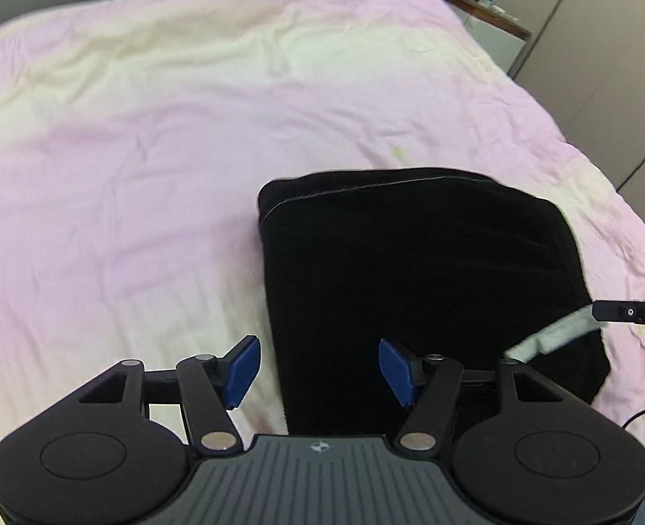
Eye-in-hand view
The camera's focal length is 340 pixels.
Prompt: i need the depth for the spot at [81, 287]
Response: The z-distance from the camera to the spot at [81, 287] is 0.196 metres.

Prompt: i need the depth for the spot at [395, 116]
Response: The z-distance from the camera to the spot at [395, 116] is 0.417 metres.

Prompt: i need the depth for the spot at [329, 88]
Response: The z-distance from the camera to the spot at [329, 88] is 0.415 metres.

